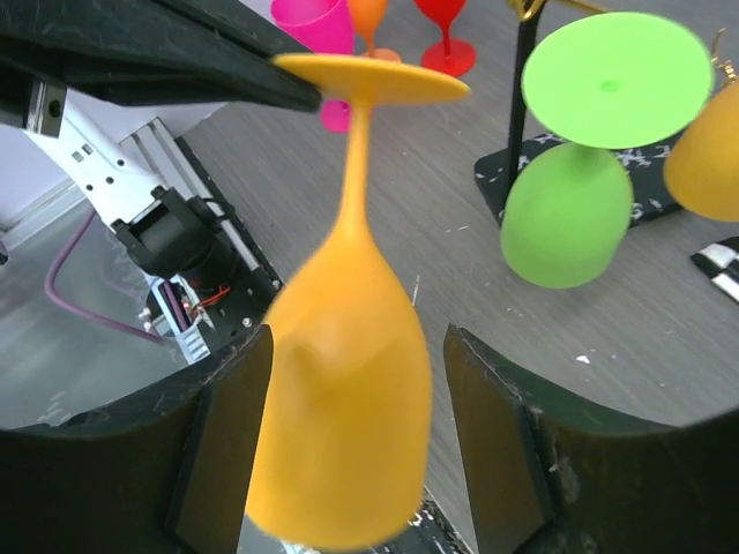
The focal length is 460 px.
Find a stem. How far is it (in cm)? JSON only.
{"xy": [352, 212], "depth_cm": 16.9}
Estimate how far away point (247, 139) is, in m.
0.643
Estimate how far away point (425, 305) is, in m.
0.484
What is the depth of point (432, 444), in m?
0.425
